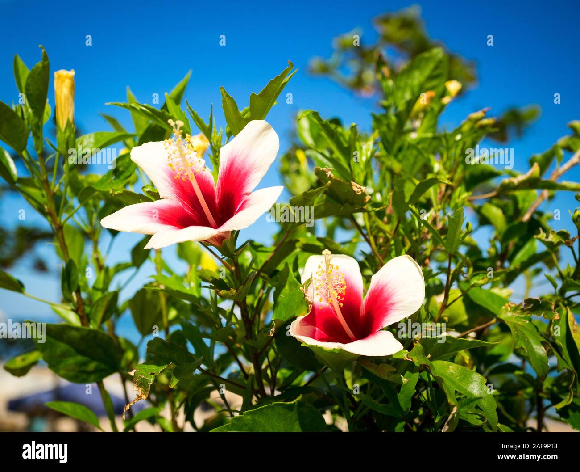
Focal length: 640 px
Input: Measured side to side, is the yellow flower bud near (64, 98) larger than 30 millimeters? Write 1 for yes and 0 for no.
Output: 0
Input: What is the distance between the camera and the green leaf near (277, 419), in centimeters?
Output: 40.0 centimeters
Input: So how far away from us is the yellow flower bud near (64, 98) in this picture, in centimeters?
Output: 51.4 centimeters
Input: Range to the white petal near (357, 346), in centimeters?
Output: 38.1 centimeters
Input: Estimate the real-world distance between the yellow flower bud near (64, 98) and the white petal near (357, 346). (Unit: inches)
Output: 12.3 inches
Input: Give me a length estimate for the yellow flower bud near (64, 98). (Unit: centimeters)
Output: 4.8 centimeters
